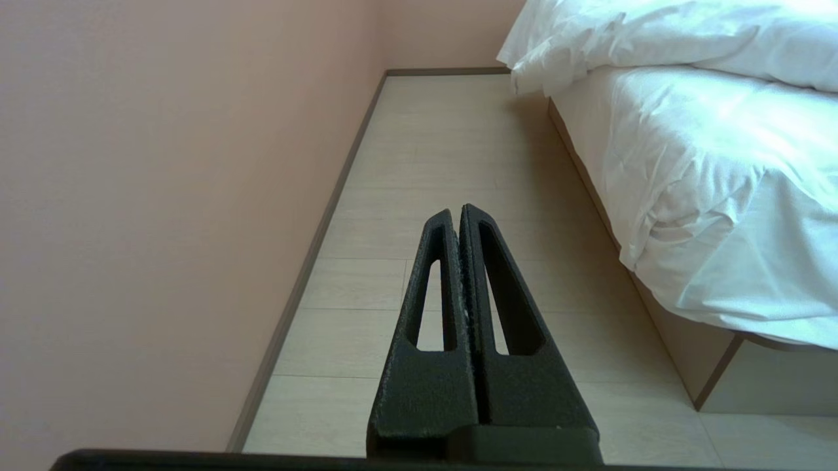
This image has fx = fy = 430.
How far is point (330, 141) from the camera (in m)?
1.412
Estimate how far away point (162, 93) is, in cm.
58.6
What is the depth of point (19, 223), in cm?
39.0
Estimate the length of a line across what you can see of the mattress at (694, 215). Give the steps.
Physical size ≈ 39.6 cm
Opposite edges: (694, 68), (694, 320)
Size in the image = 320 - 68 = 252 px
